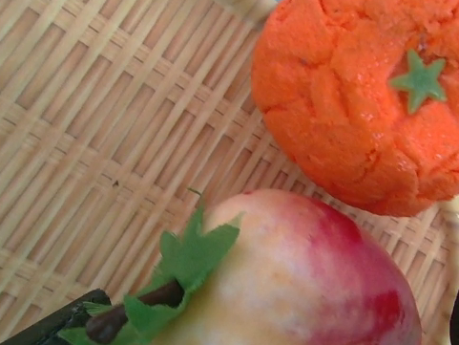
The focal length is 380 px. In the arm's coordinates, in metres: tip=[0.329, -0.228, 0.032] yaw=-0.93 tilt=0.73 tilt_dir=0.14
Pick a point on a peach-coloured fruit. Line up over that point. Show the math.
Peach-coloured fruit: pixel (287, 322)
Spot straight below the gripper: (281, 309)
Gap right in the picture: about -0.011 m
Gap up in the picture: about 0.003 m
Picture right, in the arm's axes = (cos(yaw), sin(yaw)) = (cos(-0.93), sin(-0.93)) = (0.598, -0.802)
Picture up, in the arm's axes = (-sin(yaw), cos(yaw)) = (0.802, 0.598)
Move = gap right * picture right + gap up * picture up = -0.011 * (0.598, -0.802) + 0.003 * (0.802, 0.598) = (-0.004, 0.011) m
Target = tip + move = (0.329, -0.228) + (-0.004, 0.011) = (0.325, -0.217) m
Distance to move = sqrt((-0.004)^2 + 0.011^2) = 0.012 m
Already lined up (within 0.02 m)? 0.012 < 0.02, so yes
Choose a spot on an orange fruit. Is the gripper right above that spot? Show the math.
Orange fruit: pixel (392, 74)
Spot straight below the gripper: (281, 309)
Gap right in the picture: about 0.004 m
Gap up in the picture: about 0.048 m
Picture right, in the arm's axes = (cos(yaw), sin(yaw)) = (cos(-0.93), sin(-0.93)) = (0.598, -0.802)
Picture up, in the arm's axes = (-sin(yaw), cos(yaw)) = (0.802, 0.598)
Move = gap right * picture right + gap up * picture up = 0.004 * (0.598, -0.802) + 0.048 * (0.802, 0.598) = (0.041, 0.025) m
Target = tip + move = (0.329, -0.228) + (0.041, 0.025) = (0.370, -0.203) m
Distance to move = sqrt(0.041^2 + 0.025^2) = 0.048 m
Lined up (within 0.02 m)? 0.048 >= 0.02, so no
